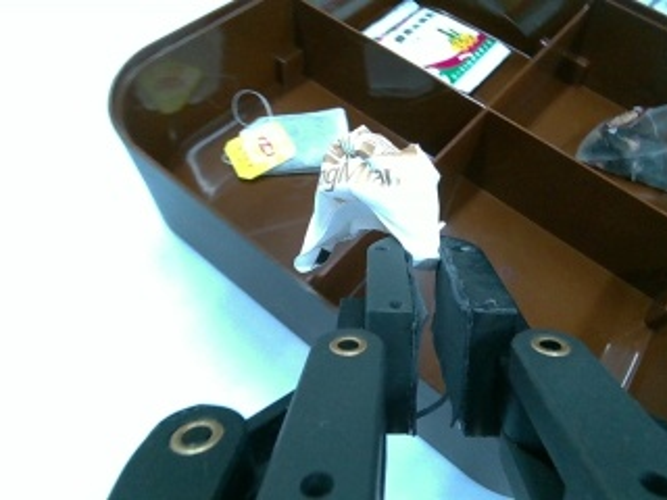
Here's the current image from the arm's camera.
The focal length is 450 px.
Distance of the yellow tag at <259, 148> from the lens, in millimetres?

about 237 mm

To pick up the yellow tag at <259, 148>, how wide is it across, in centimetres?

about 3.3 cm

